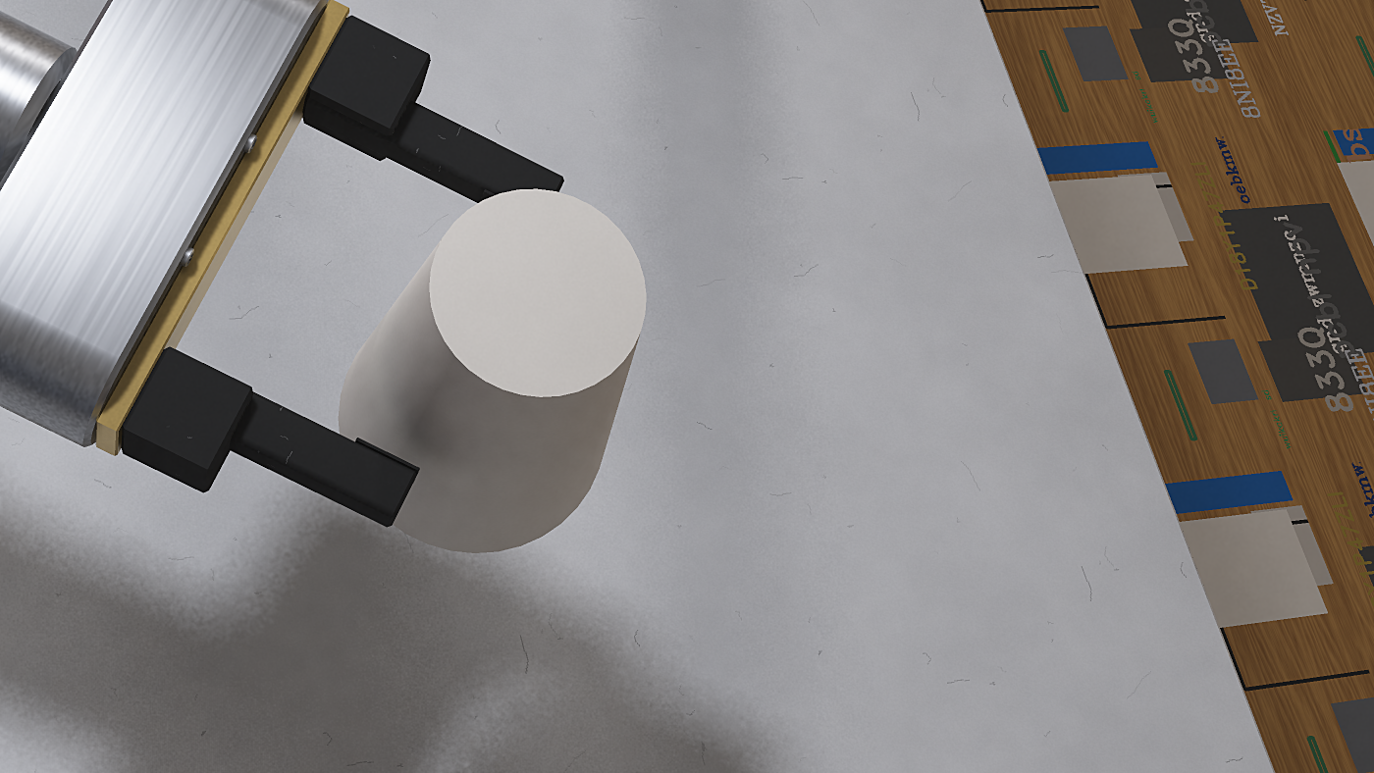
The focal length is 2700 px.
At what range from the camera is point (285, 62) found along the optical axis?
0.678 m

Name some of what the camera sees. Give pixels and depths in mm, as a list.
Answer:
- cup (502, 370): 627 mm

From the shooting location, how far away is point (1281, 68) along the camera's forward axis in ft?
6.827

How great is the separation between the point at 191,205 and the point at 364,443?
72 mm

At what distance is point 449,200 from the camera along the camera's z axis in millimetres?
992

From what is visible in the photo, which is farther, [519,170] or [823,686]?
[823,686]

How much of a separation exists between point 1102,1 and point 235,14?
146.7 centimetres

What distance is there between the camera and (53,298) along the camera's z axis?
64.7cm

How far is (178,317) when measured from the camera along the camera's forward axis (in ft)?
2.166

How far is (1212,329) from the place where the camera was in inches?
75.79

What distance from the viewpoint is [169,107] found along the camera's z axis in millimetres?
667

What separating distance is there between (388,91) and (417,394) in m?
0.084

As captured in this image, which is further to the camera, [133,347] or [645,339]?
[645,339]

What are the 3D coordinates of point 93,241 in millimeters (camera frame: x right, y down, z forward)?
(-143, -35, 653)

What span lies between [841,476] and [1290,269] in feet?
3.537

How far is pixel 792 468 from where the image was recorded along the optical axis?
97.1 cm

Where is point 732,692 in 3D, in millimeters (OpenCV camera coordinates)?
(15, 104, 917)

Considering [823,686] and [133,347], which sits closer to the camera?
[133,347]
